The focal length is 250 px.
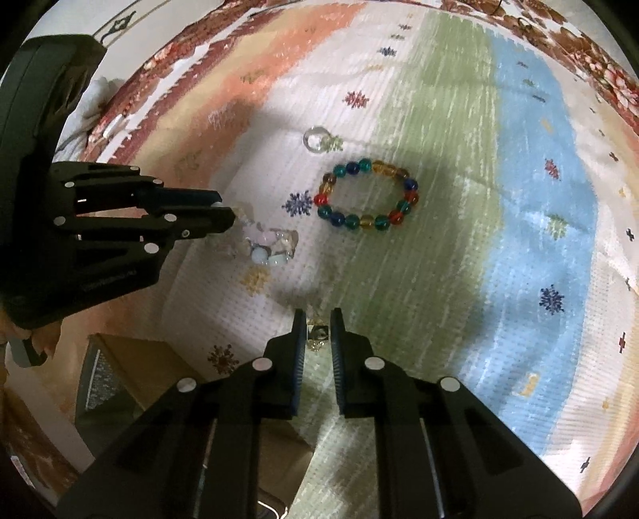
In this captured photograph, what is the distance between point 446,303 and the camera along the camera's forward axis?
129mm

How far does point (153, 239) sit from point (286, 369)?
8.3 centimetres

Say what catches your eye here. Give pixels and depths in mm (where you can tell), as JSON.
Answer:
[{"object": "cardboard box", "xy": [132, 375], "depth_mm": 90}, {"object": "brown floral spread", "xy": [575, 43]}, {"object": "pale charm bracelet", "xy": [271, 248]}, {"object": "clear ring", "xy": [316, 139]}, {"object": "bead bracelet", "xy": [368, 196]}]

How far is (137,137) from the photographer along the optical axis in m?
0.26

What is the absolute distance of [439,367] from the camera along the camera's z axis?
0.390 ft

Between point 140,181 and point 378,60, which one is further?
point 378,60

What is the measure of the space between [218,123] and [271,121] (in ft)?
0.22

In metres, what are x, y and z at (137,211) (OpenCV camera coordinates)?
(-0.185, -0.048, 0.197)

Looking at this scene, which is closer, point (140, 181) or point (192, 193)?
point (140, 181)

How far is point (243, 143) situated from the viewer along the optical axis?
0.638ft

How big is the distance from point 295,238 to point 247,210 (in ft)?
0.15

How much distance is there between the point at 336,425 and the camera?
0.12 meters

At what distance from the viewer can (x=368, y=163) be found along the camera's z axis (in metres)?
0.16

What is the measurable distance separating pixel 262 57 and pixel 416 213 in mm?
298

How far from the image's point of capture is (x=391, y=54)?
0.20 meters

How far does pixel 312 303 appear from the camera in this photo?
5.72 inches

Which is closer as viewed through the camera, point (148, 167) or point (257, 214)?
point (257, 214)

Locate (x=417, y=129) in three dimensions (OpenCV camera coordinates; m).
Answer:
(0.078, -0.103, 0.166)
